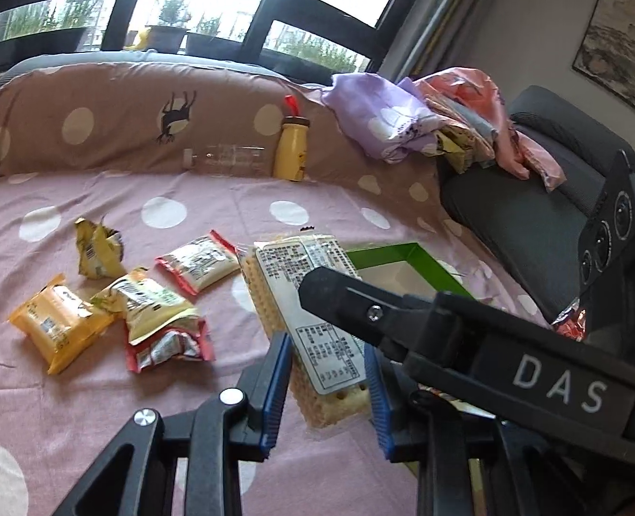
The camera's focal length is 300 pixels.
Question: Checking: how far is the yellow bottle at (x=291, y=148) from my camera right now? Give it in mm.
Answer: 578mm.

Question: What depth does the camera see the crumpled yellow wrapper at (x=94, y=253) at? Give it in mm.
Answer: 227mm.

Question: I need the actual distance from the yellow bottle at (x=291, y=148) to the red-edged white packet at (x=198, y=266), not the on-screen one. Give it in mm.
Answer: 367mm.

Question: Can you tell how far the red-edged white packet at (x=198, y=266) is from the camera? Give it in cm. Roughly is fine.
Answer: 31cm.

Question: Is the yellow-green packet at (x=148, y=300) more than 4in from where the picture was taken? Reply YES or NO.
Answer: YES.

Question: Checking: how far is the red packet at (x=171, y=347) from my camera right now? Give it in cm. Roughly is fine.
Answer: 21cm.

